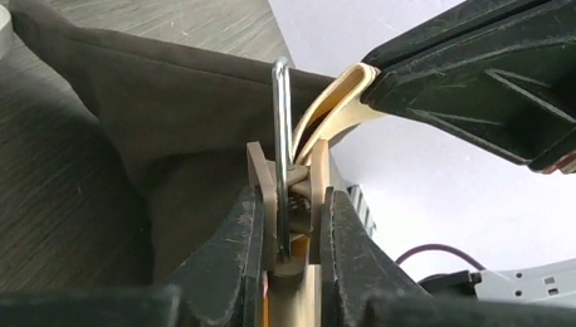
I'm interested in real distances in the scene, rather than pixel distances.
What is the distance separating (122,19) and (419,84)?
0.908 ft

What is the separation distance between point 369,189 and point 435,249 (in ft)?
0.47

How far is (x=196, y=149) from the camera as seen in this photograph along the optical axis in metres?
0.25

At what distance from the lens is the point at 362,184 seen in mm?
863

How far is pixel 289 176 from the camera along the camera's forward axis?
0.463 ft

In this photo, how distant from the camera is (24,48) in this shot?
0.912 feet

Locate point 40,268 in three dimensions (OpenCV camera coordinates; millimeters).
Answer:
(-112, 47, 250)

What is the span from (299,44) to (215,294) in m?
0.73

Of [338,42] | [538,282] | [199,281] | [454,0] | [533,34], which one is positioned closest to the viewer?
[199,281]

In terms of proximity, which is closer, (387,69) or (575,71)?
(387,69)

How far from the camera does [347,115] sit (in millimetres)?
160

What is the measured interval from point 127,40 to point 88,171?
0.323 ft

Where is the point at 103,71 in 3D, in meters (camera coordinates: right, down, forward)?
(-0.080, -0.040, 0.236)

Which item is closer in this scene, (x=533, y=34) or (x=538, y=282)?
(x=533, y=34)

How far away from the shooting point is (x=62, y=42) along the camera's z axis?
0.781 ft

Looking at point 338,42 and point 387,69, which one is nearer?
point 387,69

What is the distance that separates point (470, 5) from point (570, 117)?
2.22 inches

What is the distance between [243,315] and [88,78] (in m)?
0.20

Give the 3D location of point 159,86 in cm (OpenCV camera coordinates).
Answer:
(-5.5, -3.3, 23.1)

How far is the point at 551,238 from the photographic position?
829 mm

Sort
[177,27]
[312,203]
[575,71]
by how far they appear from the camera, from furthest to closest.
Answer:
[177,27]
[575,71]
[312,203]

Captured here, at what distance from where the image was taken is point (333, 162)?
0.84 meters

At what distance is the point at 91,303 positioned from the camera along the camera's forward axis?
3.5 centimetres
